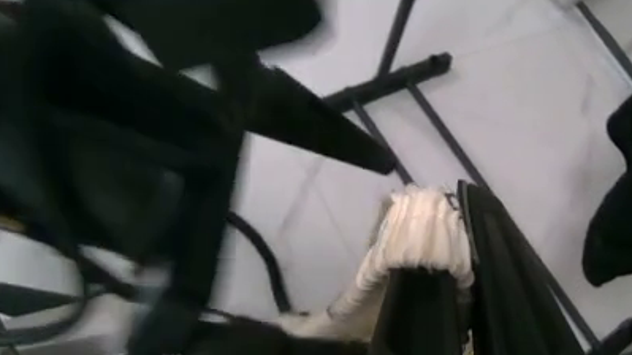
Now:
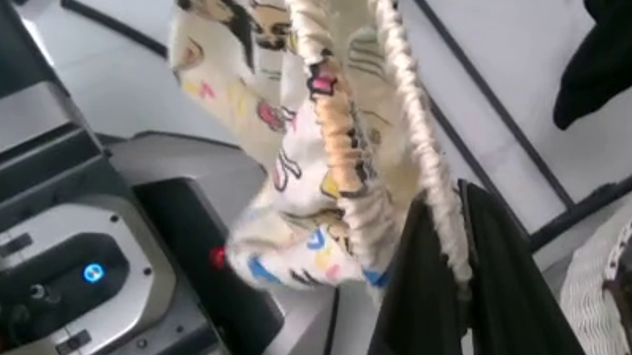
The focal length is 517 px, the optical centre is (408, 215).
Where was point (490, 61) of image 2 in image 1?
[503, 176]
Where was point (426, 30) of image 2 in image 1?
[431, 137]
